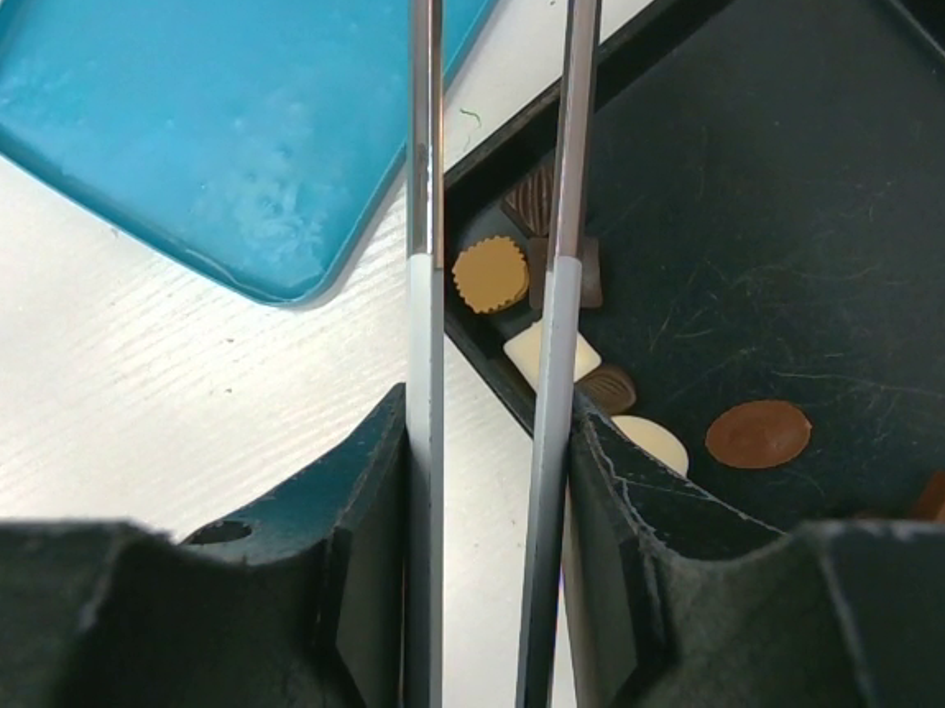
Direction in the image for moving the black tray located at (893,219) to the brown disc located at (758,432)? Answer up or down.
down
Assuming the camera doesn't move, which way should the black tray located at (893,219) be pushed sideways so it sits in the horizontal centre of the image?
left
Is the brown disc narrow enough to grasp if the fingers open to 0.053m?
yes
